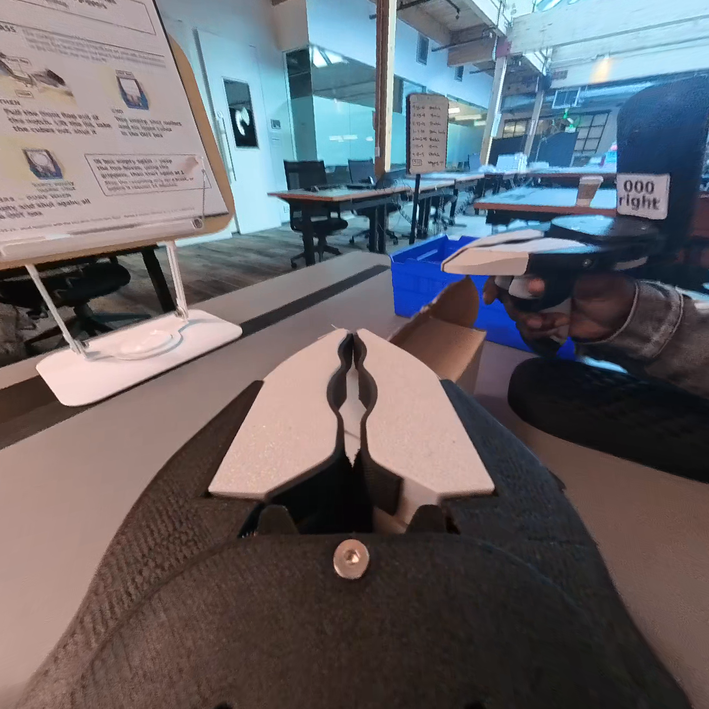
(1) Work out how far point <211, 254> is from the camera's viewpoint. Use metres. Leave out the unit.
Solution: 3.82
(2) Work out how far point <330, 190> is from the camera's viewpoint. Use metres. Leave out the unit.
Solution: 2.65
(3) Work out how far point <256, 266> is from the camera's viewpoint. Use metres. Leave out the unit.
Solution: 3.33
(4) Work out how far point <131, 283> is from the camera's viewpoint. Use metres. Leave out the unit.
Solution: 2.95
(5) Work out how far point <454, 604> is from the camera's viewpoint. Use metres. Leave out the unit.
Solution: 0.04
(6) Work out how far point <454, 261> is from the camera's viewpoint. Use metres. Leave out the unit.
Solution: 0.22
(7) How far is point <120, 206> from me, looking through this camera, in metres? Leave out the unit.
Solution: 0.34
